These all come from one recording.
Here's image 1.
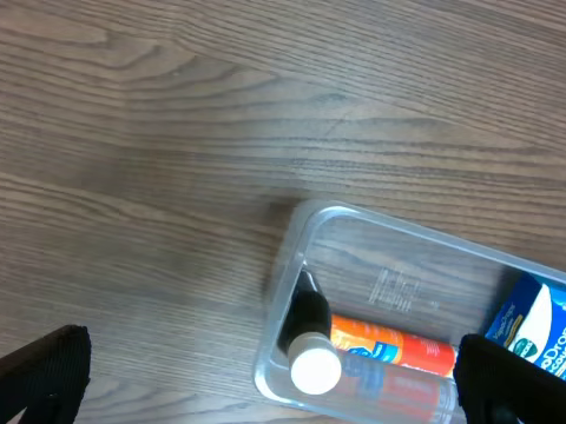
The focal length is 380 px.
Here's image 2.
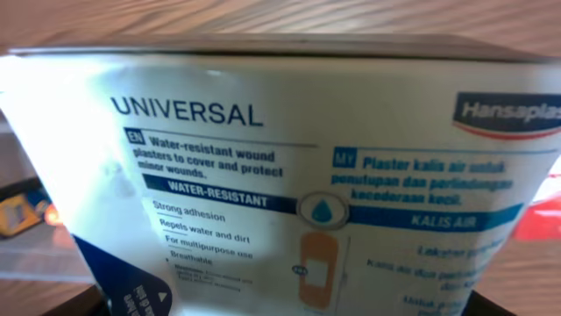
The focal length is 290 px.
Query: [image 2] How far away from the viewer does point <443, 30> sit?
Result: 242 millimeters
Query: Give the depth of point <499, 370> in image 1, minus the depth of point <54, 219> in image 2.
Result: -232 millimeters
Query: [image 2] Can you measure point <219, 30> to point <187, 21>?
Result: 33 millimeters
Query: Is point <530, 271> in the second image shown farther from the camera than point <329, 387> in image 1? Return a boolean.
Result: true
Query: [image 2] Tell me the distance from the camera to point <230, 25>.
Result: 266 millimeters
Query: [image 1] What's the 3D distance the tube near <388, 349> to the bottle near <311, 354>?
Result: 126 millimeters
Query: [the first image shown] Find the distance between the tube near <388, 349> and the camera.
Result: 318 millimeters
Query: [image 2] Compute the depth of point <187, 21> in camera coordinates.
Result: 271 millimeters
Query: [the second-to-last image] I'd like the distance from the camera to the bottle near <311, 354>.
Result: 219 millimeters
